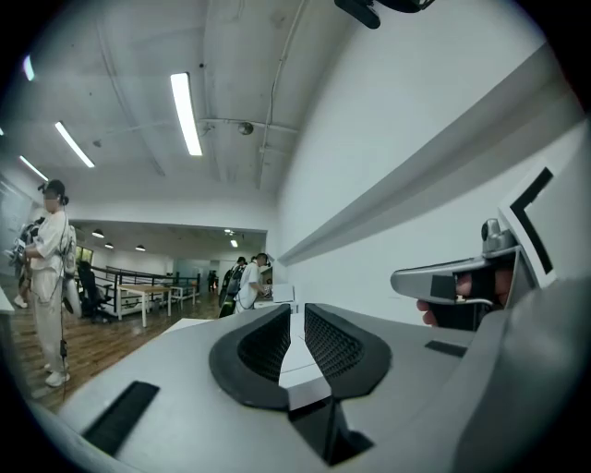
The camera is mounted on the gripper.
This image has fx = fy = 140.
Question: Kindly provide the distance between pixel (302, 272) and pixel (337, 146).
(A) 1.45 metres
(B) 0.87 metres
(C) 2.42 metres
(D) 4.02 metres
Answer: A

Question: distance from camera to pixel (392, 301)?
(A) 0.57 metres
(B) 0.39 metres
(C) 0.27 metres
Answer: A

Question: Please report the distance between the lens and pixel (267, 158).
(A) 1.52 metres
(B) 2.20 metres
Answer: B

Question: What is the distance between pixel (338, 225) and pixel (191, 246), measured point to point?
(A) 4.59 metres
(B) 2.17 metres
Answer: A

